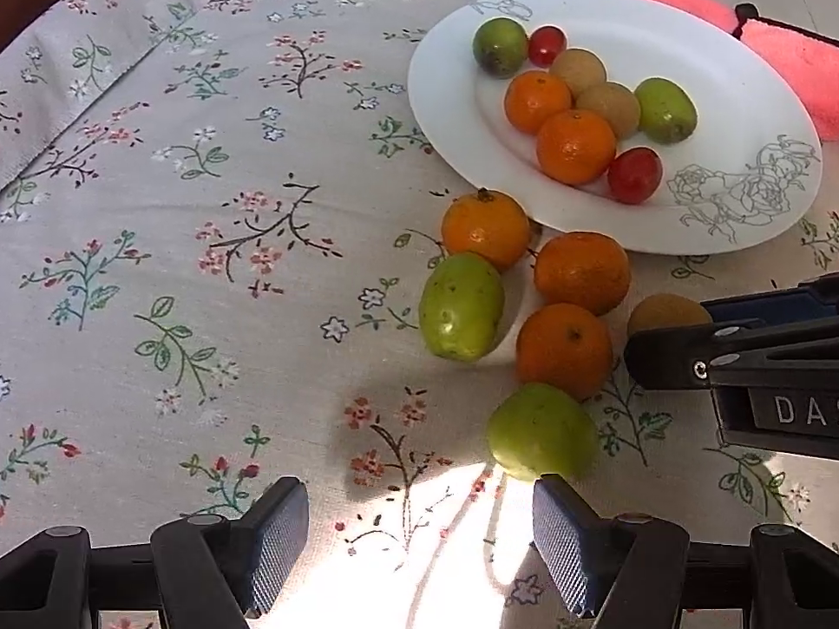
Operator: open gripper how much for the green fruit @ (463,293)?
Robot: About 2.6 cm, judging by the image.
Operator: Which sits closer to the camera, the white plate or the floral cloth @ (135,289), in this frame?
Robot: The floral cloth is closer.
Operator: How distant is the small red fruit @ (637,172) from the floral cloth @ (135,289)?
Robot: I get 20.2 cm.
